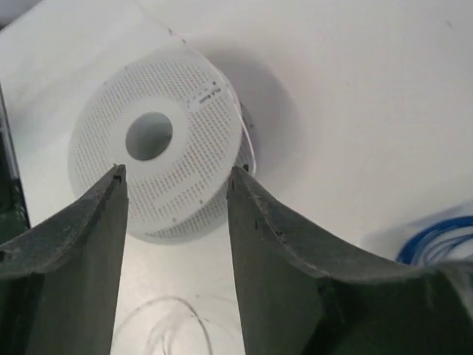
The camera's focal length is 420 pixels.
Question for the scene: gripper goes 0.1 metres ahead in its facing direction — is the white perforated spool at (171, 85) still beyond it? yes
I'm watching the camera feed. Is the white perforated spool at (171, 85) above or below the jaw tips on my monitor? above
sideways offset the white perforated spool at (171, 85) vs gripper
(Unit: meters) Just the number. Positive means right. -0.009
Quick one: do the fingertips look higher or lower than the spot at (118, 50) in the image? lower
